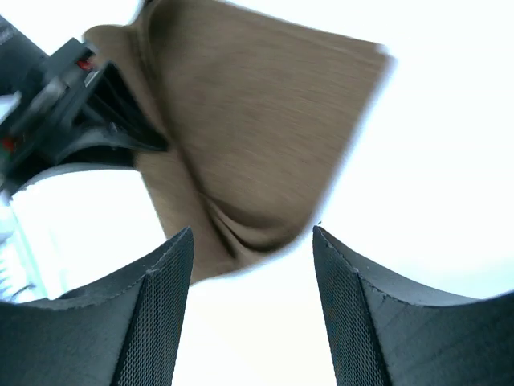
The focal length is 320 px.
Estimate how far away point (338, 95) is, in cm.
22.9
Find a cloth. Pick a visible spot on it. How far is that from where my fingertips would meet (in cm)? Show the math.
Where the fingertips would meet: pixel (251, 237), depth: about 14.9 cm
Cloth: pixel (255, 96), depth: about 25.1 cm
Ahead = object depth - fingertip depth = 25.1 - 14.9 = 10.2 cm
Right of the fingertips: about 0.2 cm
Down from the fingertips: about -9.8 cm
Straight-line distance = sqrt(ahead^2 + right^2 + down^2) = sqrt(10.2^2 + 0.2^2 + (-9.8)^2) = 14.1 cm
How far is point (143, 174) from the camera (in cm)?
25.7
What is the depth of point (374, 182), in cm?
22.9
